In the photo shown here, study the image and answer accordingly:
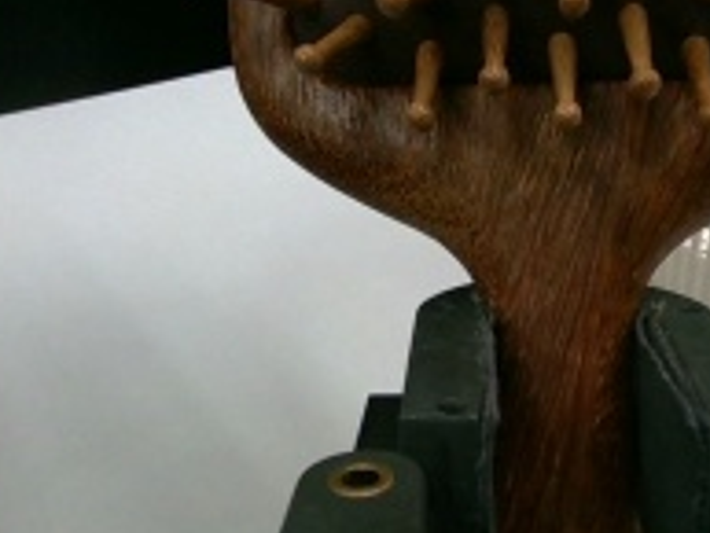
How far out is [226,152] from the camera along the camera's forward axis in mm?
442

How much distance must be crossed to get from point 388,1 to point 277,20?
1.5cm

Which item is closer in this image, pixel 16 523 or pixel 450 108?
pixel 450 108

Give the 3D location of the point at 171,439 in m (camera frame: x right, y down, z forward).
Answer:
(-0.055, 0.054, 0.257)

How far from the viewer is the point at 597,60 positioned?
0.270 feet

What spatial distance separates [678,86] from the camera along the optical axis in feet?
0.27

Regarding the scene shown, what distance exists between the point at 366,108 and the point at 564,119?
22 millimetres

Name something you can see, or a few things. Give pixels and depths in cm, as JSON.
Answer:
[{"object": "brush handle", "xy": [564, 472], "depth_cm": 8.2}]

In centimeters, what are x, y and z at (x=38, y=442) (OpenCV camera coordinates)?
(-9.6, 5.5, 26.2)

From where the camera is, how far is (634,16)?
7.9cm

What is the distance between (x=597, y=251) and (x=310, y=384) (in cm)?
19.8

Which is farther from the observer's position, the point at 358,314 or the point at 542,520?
the point at 358,314

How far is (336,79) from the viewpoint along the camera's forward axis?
0.09m

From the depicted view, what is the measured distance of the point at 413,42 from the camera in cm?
8.6

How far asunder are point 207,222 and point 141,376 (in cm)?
10.9

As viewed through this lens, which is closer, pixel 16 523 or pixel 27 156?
pixel 16 523

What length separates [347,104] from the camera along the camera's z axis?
0.288 feet

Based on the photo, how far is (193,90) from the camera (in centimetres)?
52.6
